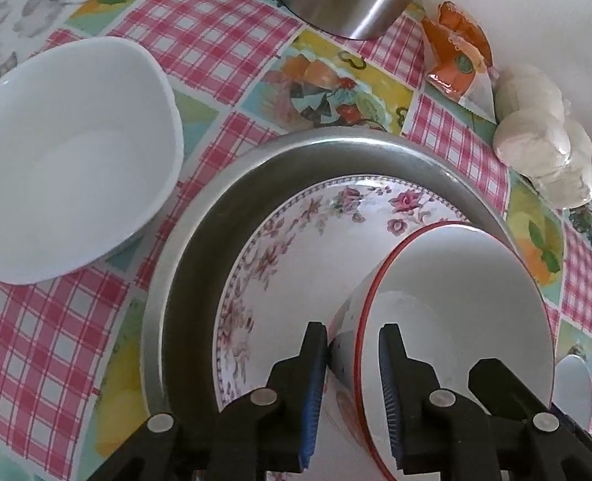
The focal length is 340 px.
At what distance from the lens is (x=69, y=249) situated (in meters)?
0.155

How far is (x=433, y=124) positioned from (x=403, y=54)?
8.8 centimetres

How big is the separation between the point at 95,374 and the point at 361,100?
0.842 ft

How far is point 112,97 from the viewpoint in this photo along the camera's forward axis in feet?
0.480

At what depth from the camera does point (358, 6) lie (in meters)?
0.233

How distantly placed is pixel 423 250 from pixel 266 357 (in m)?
0.081

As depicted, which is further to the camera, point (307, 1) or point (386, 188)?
point (307, 1)

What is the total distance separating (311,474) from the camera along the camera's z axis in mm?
125

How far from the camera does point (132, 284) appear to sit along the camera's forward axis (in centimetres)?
16.4

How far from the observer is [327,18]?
247 millimetres

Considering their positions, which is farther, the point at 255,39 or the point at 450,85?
the point at 450,85

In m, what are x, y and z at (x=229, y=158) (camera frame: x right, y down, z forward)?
(-0.041, -0.049, 0.200)

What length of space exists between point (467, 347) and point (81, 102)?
238 millimetres

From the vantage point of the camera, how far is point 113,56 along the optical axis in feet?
0.425

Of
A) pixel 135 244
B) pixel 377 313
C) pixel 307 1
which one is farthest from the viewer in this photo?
pixel 307 1

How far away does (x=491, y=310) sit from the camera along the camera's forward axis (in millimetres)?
143

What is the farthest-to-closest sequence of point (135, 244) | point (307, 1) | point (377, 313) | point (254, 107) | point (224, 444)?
point (307, 1) > point (254, 107) > point (135, 244) > point (377, 313) > point (224, 444)

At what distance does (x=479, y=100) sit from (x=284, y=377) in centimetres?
30.3

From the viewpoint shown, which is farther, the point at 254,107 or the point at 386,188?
the point at 254,107

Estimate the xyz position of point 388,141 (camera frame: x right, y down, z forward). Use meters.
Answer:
(0.049, -0.054, 0.175)

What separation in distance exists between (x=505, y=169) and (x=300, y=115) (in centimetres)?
22.1

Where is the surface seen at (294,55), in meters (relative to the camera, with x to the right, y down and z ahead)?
(-0.006, -0.143, 0.237)

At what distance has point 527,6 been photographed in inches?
11.14
